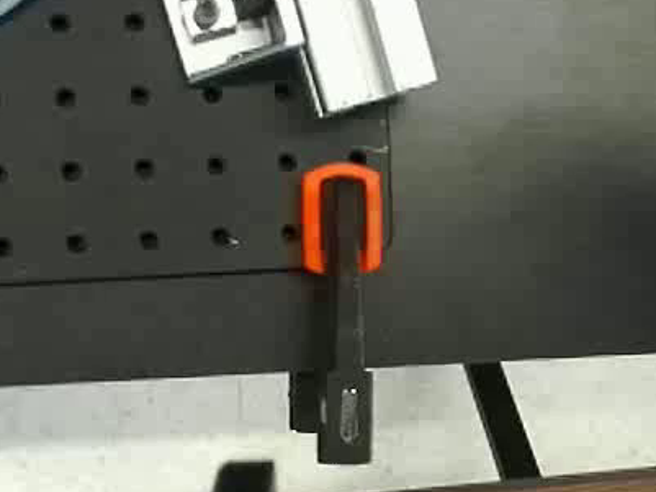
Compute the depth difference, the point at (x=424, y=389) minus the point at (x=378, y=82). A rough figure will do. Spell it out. eighty-four centimetres
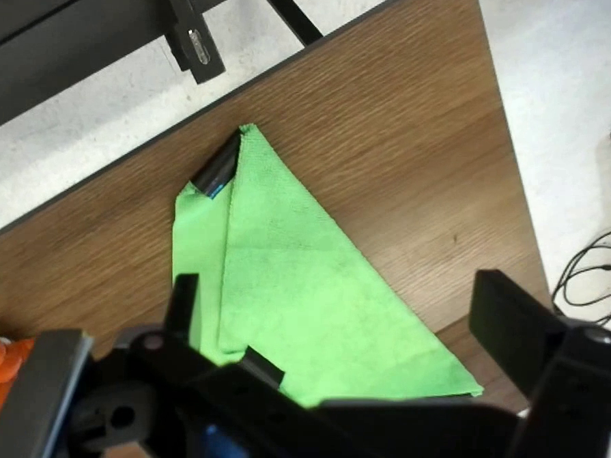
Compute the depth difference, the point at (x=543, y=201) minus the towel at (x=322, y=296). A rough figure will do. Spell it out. ninety-five centimetres
